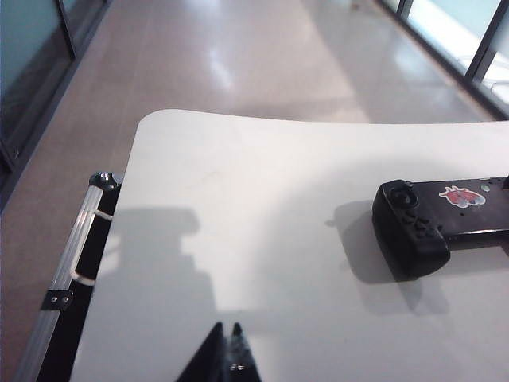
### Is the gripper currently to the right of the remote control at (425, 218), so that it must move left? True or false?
false

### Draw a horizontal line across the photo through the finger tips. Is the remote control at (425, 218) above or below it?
above

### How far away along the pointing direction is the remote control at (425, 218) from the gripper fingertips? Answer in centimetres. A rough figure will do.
24

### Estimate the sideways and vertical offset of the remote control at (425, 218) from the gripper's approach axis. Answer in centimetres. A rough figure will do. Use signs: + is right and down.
(17, 12)

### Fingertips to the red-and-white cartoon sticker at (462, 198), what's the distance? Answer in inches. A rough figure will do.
16

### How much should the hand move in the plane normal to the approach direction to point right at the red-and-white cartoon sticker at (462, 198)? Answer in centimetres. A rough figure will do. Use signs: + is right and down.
(23, 13)

